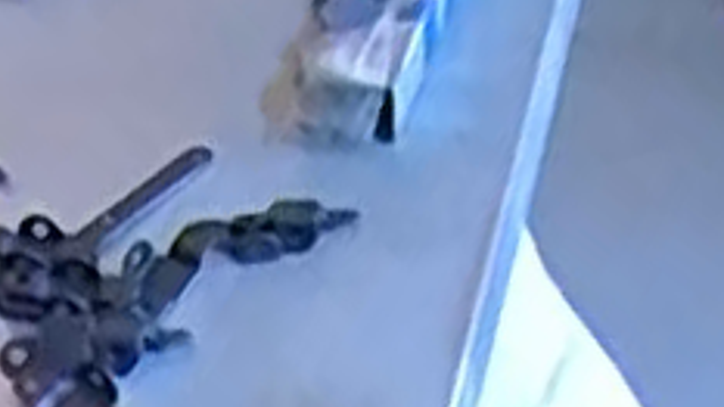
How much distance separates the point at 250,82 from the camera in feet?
1.886

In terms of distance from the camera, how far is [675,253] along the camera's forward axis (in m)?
1.802

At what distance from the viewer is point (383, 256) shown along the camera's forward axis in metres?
0.503

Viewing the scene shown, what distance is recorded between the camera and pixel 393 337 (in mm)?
478

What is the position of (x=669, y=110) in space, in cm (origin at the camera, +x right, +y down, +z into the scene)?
(31.7, -9.6, 195.9)

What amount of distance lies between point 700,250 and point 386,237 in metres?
1.341

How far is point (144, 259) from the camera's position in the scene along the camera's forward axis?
501mm

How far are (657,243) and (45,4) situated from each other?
127.5 cm

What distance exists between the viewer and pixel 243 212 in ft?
1.695

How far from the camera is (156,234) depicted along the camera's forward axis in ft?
1.666

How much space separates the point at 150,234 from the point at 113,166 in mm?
39

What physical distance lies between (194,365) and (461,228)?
3.32 inches

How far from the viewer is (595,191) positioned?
73.94 inches

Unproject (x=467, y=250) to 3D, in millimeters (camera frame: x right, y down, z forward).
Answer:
(28, 12, 504)

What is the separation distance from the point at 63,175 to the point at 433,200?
10.4cm

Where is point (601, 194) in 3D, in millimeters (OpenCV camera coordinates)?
(235, -9, 1867)

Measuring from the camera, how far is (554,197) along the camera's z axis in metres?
1.872
